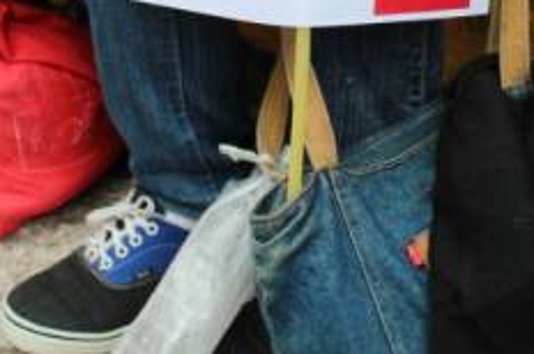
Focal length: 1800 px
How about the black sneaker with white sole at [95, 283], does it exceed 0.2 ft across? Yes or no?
Yes
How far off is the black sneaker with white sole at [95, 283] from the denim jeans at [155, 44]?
0.9 ft
